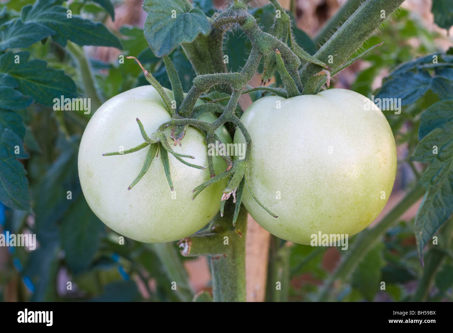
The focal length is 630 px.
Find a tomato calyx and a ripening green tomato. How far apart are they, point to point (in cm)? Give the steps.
Tomato calyx: at (153, 152), depth ≈ 28.3 cm
Ripening green tomato: at (318, 163), depth ≈ 28.6 cm
Difference in the image plane ≈ 7.5 cm
Depth difference = 28.6 - 28.3 = 0.3 cm
Straight-line distance = √(difference in the image plane² + depth difference²) = √(7.5² + 0.3²) = 7.5 cm
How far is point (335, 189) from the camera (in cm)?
28.8
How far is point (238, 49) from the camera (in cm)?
37.4
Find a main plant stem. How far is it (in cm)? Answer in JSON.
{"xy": [223, 254], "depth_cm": 33.4}
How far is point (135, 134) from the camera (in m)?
0.291
